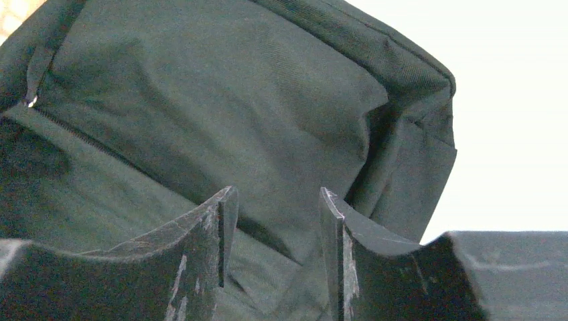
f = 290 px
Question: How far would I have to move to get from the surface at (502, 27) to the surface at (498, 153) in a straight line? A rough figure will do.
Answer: The surface at (502, 27) and the surface at (498, 153) are 128 mm apart.

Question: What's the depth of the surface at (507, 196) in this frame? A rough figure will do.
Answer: The surface at (507, 196) has a depth from the camera of 267 mm.

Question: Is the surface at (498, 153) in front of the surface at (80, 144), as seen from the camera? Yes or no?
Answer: No.

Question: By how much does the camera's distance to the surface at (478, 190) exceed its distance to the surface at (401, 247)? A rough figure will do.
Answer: The range offset of the surface at (478, 190) beyond the surface at (401, 247) is 200 mm.

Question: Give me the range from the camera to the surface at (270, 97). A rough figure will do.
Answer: The depth of the surface at (270, 97) is 202 mm.

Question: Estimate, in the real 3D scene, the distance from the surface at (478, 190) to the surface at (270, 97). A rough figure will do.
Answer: Taking depth into account, the surface at (478, 190) and the surface at (270, 97) are 213 mm apart.

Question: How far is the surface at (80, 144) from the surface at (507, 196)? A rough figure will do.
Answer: Taking depth into account, the surface at (80, 144) and the surface at (507, 196) are 359 mm apart.

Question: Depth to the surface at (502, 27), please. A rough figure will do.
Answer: In this image, the depth of the surface at (502, 27) is roughly 288 mm.

